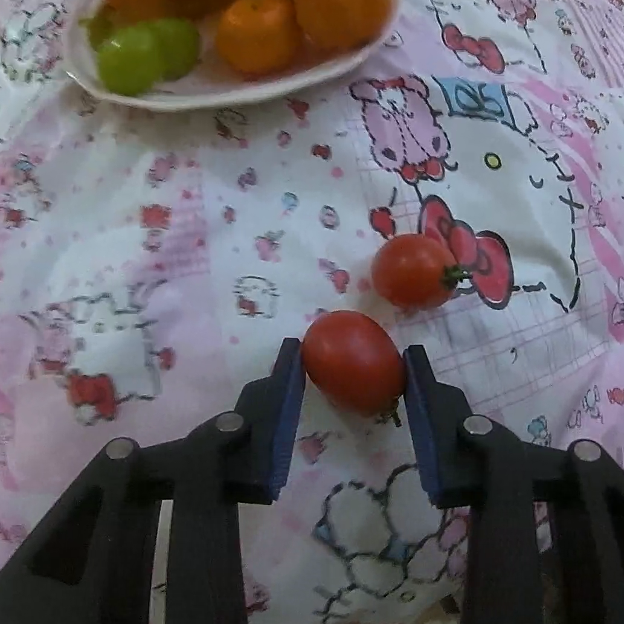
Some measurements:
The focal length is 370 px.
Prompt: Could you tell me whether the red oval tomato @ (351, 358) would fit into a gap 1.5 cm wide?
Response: No.

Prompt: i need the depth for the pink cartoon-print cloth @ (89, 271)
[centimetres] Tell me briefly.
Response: The pink cartoon-print cloth @ (89, 271) sits about 13.1 cm away.

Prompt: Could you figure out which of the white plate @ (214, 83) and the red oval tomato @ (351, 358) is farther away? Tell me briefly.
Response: The white plate sits farther back.

